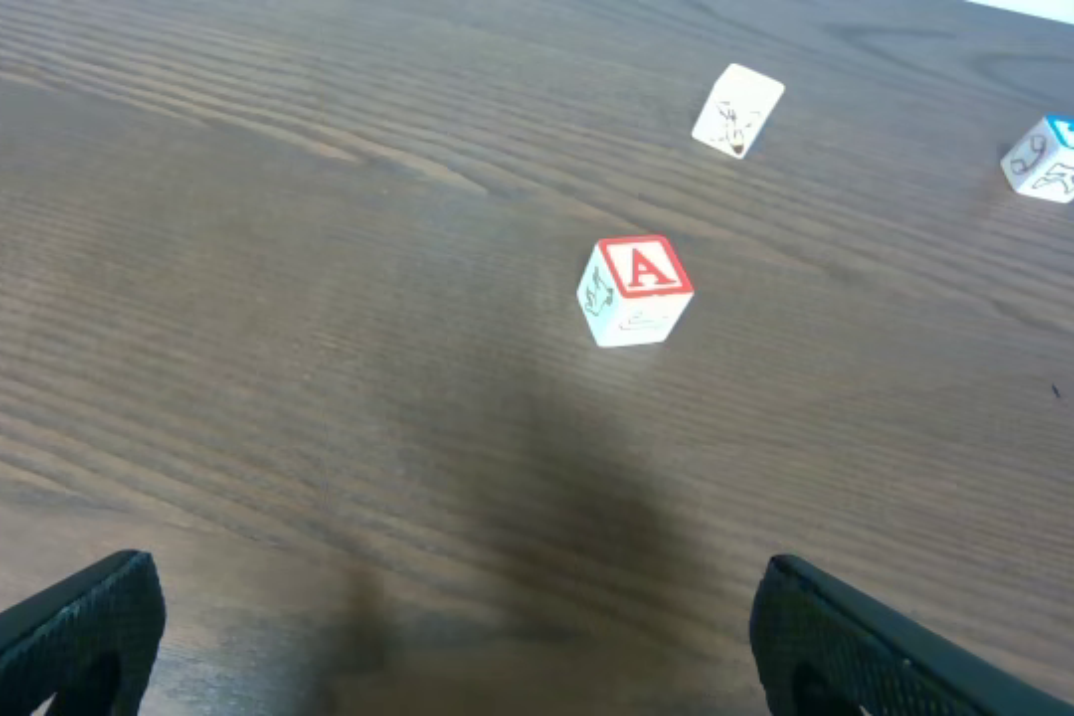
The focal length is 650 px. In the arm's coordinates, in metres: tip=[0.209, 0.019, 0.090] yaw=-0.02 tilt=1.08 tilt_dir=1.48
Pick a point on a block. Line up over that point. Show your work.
Block: pixel (635, 295)
Where the gripper would land: (402, 695)
Offset right in the picture ≈ 0.076 m
Offset up in the picture ≈ 0.125 m
Picture right, in the arm's axes = (cos(yaw), sin(yaw)) = (cos(-0.02), sin(-0.02)) = (1.000, -0.020)
Picture up, in the arm's axes = (-sin(yaw), cos(yaw)) = (0.020, 1.000)
Move = offset right × picture right + offset up × picture up = 0.076 × (1.000, -0.020) + 0.125 × (0.020, 1.000) = (0.079, 0.123) m
Target = tip + move = (0.209, 0.019) + (0.079, 0.123) = (0.288, 0.142) m
Distance to move = √(0.079² + 0.123²) = 0.146 m
Lined up before the move (within 0.02 m)? 0.146 ≥ 0.02, so no
